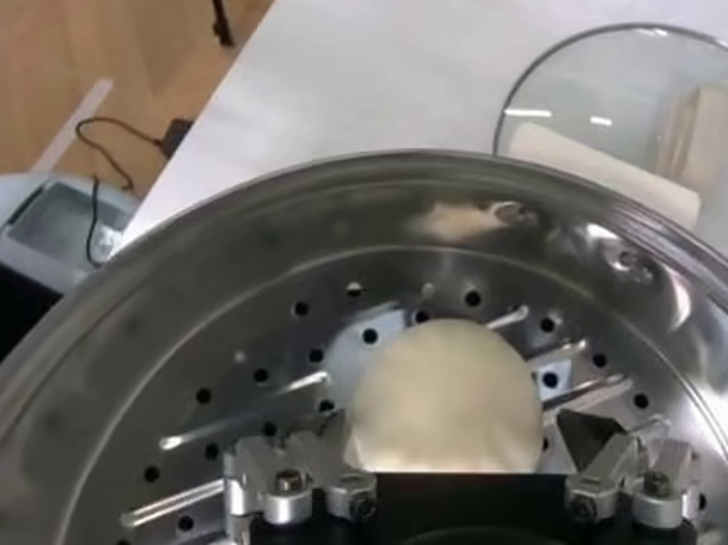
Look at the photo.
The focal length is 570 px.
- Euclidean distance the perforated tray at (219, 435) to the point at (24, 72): 149.1 centimetres
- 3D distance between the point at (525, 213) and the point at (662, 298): 6.3 centimetres
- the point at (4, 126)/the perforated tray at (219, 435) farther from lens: the point at (4, 126)
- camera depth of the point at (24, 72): 142.6 centimetres
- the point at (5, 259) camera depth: 97.6 centimetres
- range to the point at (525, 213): 21.4 centimetres
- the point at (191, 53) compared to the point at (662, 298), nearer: the point at (662, 298)
